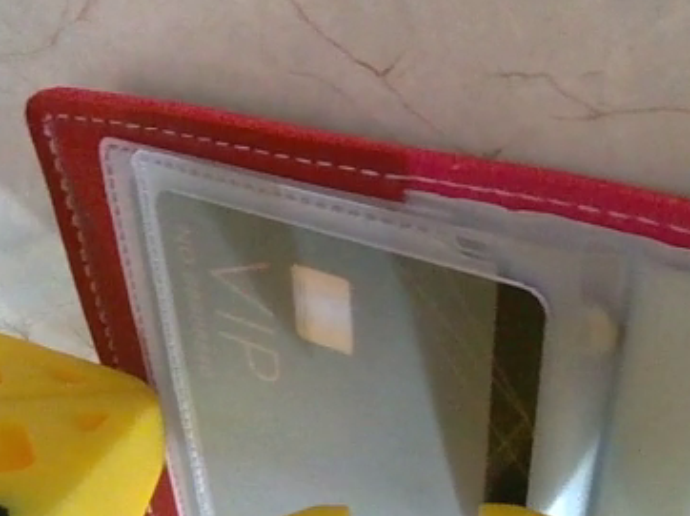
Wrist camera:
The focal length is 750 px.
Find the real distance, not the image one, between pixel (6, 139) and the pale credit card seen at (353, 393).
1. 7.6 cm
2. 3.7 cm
1. 7.6 cm
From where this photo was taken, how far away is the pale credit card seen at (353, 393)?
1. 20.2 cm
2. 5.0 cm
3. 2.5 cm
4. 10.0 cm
4. 10.0 cm
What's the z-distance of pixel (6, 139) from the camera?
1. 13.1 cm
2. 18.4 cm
1. 13.1 cm
